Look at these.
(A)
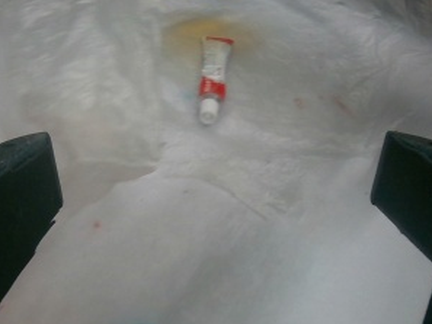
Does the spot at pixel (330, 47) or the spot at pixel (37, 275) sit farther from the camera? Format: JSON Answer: {"estimate": "spot at pixel (330, 47)"}
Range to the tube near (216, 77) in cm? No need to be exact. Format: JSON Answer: {"estimate_cm": 28}
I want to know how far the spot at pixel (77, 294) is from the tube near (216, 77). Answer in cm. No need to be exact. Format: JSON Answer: {"estimate_cm": 20}
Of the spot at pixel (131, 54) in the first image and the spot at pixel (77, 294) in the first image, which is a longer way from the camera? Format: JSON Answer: {"estimate": "spot at pixel (131, 54) in the first image"}
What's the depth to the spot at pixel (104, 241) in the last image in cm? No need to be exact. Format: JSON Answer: {"estimate_cm": 19}
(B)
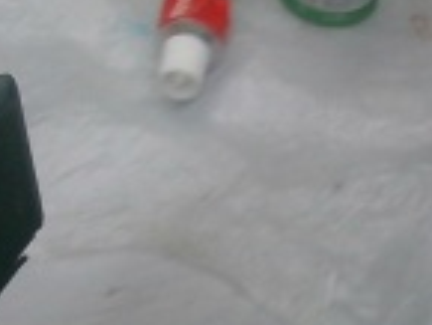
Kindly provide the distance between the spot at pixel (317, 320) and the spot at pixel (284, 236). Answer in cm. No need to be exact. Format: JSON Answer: {"estimate_cm": 3}
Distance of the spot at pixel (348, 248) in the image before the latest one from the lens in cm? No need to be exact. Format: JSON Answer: {"estimate_cm": 22}
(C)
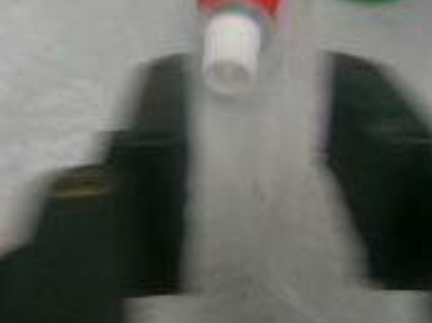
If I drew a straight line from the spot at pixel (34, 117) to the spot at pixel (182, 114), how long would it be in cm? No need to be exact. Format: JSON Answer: {"estimate_cm": 7}
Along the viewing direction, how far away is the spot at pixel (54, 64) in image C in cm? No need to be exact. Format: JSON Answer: {"estimate_cm": 16}
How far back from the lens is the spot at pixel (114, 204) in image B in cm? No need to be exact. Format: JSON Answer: {"estimate_cm": 19}
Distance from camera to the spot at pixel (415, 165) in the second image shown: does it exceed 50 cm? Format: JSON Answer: {"estimate": false}
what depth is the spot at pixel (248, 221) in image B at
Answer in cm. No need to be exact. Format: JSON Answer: {"estimate_cm": 19}
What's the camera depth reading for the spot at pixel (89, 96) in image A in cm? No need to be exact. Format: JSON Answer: {"estimate_cm": 25}
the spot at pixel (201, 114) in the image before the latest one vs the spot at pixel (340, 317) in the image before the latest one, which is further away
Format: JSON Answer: {"estimate": "spot at pixel (201, 114) in the image before the latest one"}
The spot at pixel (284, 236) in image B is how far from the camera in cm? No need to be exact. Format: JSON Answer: {"estimate_cm": 19}
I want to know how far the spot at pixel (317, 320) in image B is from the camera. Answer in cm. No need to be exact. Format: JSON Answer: {"estimate_cm": 17}
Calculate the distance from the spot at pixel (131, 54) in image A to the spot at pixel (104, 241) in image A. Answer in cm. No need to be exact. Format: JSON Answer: {"estimate_cm": 19}
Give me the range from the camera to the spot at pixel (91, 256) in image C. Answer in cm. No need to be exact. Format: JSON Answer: {"estimate_cm": 7}
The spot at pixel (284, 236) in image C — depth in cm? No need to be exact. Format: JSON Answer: {"estimate_cm": 14}
